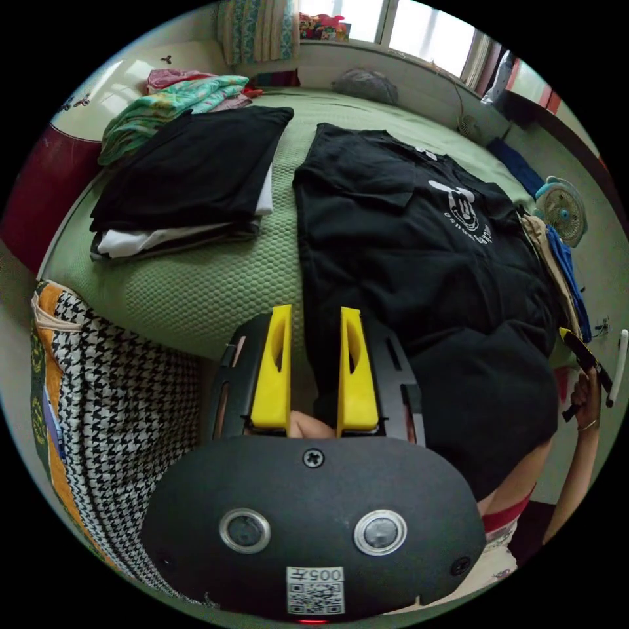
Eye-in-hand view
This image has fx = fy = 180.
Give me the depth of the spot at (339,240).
0.263 metres

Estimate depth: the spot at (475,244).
0.291 metres

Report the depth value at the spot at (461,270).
0.261 metres

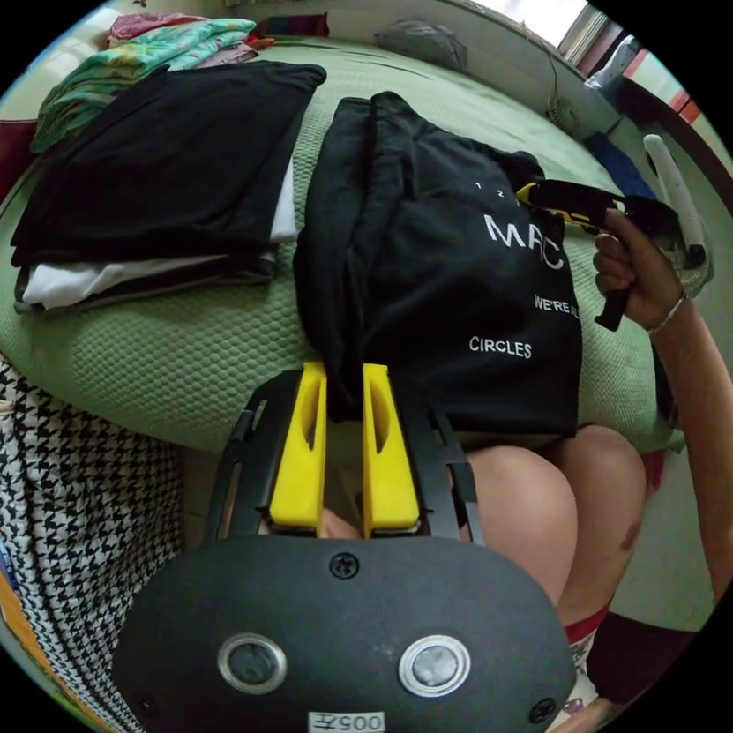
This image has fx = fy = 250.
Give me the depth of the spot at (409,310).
0.242 metres

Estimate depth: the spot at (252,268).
0.206 metres

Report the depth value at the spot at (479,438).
0.272 metres

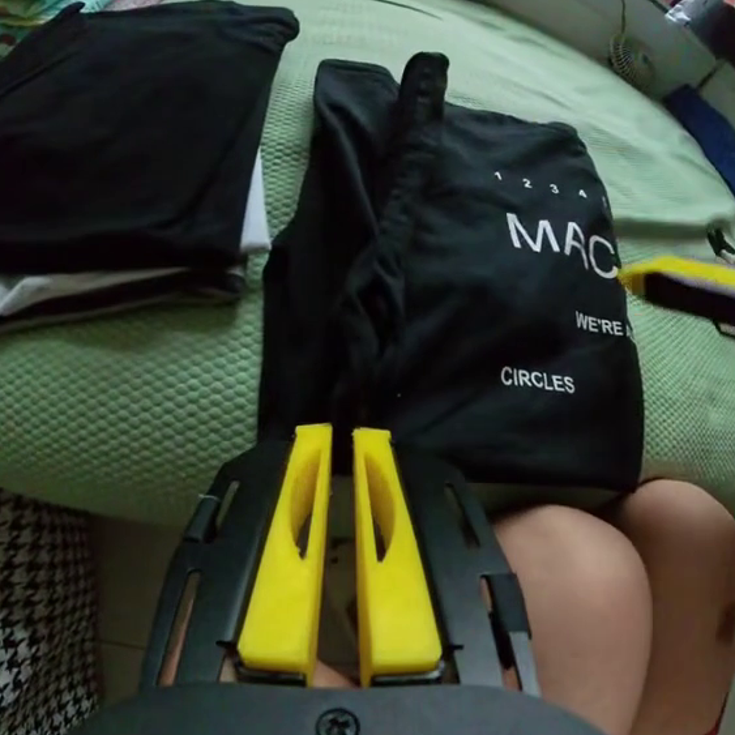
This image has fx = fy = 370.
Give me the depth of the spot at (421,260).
0.344 metres

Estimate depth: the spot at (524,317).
0.350 metres

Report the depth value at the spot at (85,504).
0.252 metres

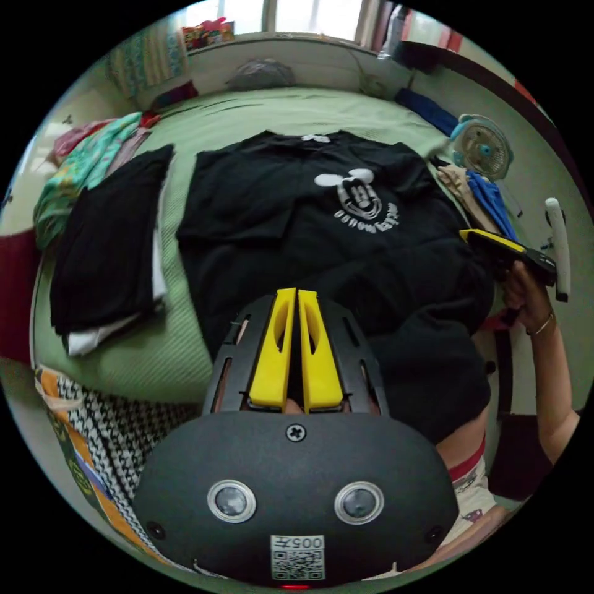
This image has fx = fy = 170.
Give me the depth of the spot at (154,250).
0.255 metres

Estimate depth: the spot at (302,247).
0.303 metres

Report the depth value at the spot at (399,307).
0.293 metres

